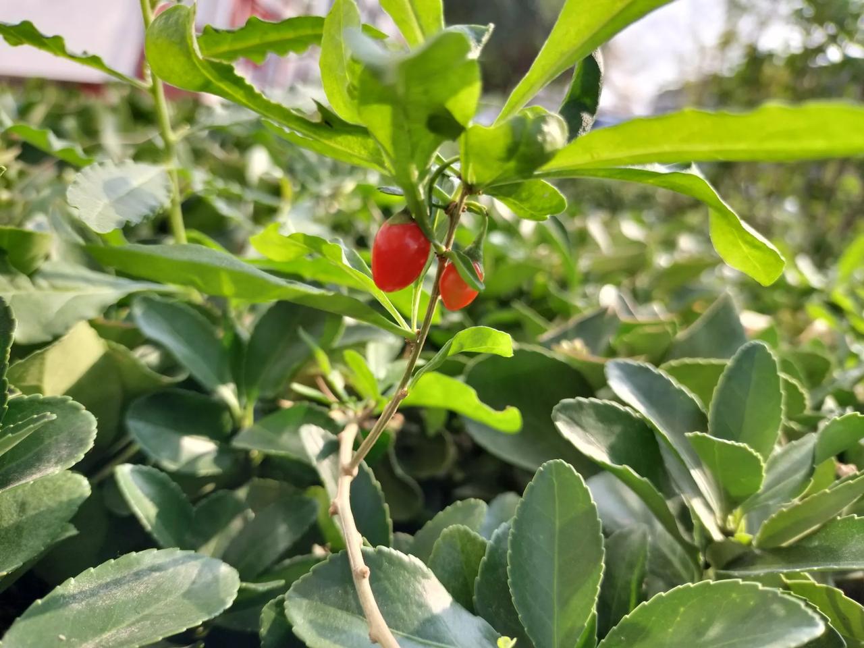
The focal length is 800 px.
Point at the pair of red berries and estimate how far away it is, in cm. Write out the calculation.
Position in the image: (411, 262)
Edge pixels: (375, 236), (472, 301)
Apparent size = sqrt((472 - 375)^2 + (301 - 236)^2) = 117 px
Physical size ≈ 2.1 cm
Depth = focal length * physical size / apparent size = 800 * 2.1 / 117 = 14.4 cm
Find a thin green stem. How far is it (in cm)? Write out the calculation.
Position in the image: (418, 340)
Edge pixels: (356, 468), (468, 190)
Apparent size = sqrt((468 - 356)^2 + (468 - 190)^2) = 300 px
Physical size ≈ 5.4 cm
Depth = focal length * physical size / apparent size = 800 * 5.4 / 300 = 14.4 cm
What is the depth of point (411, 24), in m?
0.139
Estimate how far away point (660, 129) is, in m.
0.116
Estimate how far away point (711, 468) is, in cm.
17.0
